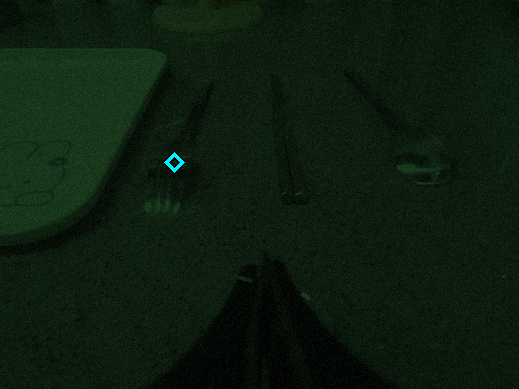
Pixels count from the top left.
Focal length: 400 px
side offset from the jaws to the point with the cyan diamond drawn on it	Left: 51mm.
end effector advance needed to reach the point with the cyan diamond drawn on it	121mm.
